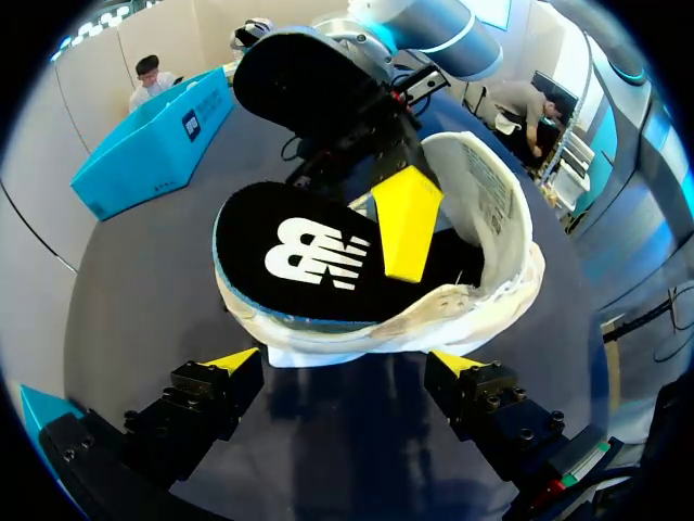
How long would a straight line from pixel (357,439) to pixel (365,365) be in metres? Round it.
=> 0.07m.
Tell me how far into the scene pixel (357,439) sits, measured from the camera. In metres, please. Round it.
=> 0.15m.
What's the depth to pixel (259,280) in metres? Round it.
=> 0.07m.
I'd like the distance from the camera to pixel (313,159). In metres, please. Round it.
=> 0.14m.
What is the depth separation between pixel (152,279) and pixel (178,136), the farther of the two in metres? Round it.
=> 0.04m.
